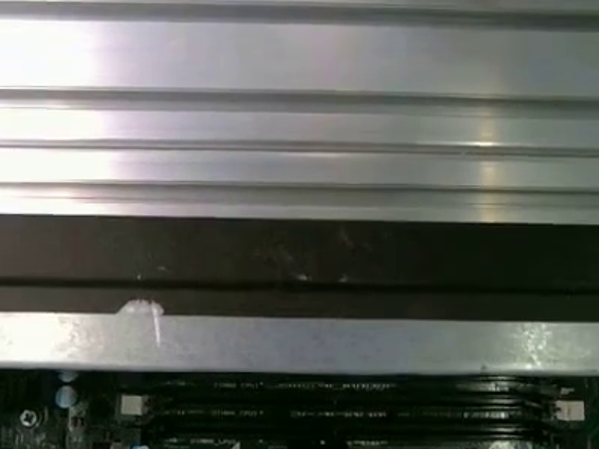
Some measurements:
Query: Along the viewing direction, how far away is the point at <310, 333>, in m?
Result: 0.072
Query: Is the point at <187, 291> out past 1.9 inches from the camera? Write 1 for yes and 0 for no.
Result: 1
